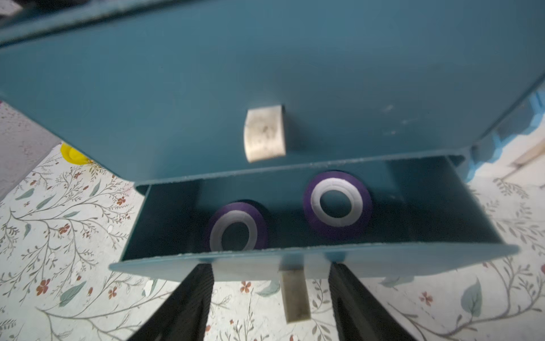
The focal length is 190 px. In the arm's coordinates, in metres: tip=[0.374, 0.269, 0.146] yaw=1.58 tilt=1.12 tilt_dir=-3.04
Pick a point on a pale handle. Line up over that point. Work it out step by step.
Pale handle: pixel (294, 294)
Where the gripper would land: (276, 281)
Offset right in the image ≈ 0.010 m
Offset up in the image ≈ -0.006 m
Image right, in the arm's axes = (cos(yaw), sin(yaw)) = (cos(1.58), sin(1.58)) = (-0.009, 1.000)
Image up, in the arm's axes = (-sin(yaw), cos(yaw)) = (-1.000, -0.009)
Move = offset right × image right + offset up × image up = 0.010 × (-0.009, 1.000) + (-0.006) × (-1.000, -0.009) = (0.006, 0.010) m
New position = tip + move = (0.374, 0.269) + (0.006, 0.010) = (0.380, 0.279) m
Distance to move = √(0.006² + 0.010²) = 0.012 m
Lined up already (within 0.02 m)? 0.012 < 0.02, so yes
